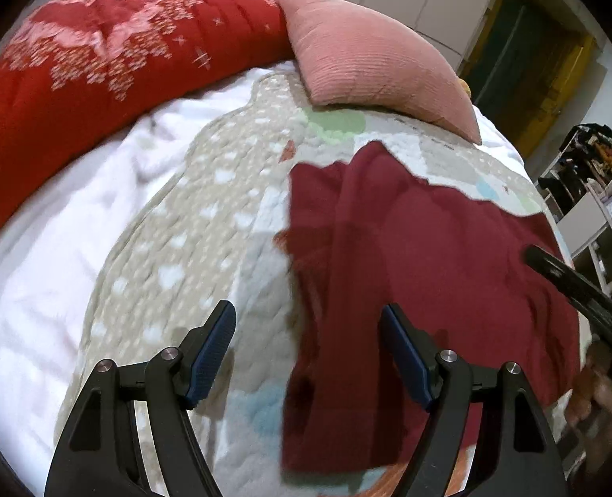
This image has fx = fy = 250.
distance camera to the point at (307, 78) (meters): 0.270
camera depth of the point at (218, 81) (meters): 0.305
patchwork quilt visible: YES
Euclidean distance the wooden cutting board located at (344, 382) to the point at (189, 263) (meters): Not in view
